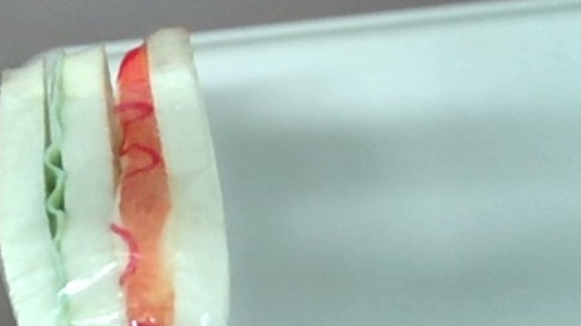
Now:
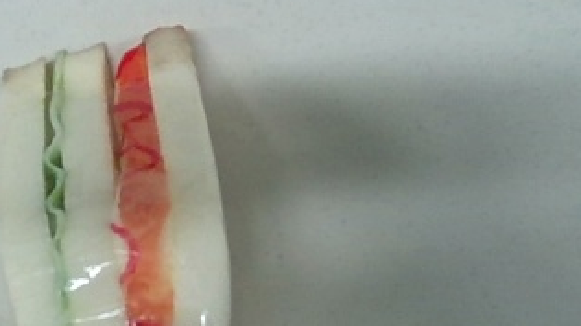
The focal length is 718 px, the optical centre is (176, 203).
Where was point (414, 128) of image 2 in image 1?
out of view
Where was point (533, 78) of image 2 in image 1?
out of view
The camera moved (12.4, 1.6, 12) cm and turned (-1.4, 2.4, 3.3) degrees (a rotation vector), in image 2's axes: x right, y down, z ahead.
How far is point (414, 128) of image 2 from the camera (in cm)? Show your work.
In image 1: out of view, so can't triangulate
Estimated depth ≈ 19.4 cm
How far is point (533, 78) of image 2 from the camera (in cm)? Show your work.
In image 1: out of view, so can't triangulate
Estimated depth ≈ 19.0 cm
